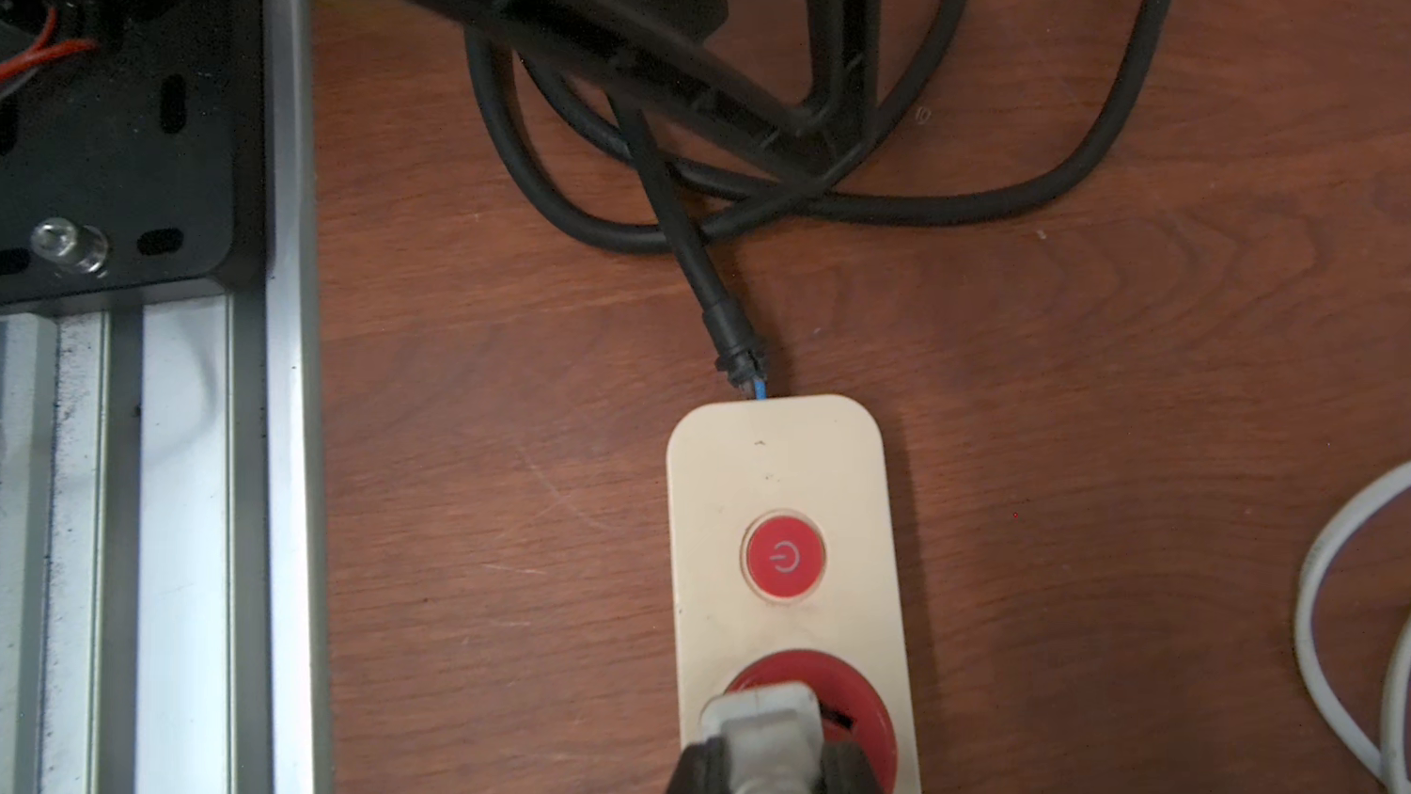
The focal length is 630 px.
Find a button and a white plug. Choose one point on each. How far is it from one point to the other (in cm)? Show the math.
Button: pixel (785, 552), depth ≈ 12.5 cm
White plug: pixel (766, 783), depth ≈ 7.7 cm
Offset in the image plane ≈ 1.8 cm
Depth offset = 12.5 - 7.7 = 4.8 cm
Straight-line distance = sqrt(offset in the image plane^2 + depth offset^2) = sqrt(1.8^2 + 4.8^2) = 5.1 cm
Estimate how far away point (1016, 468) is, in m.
0.16
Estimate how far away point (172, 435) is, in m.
0.15
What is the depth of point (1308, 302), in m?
0.17
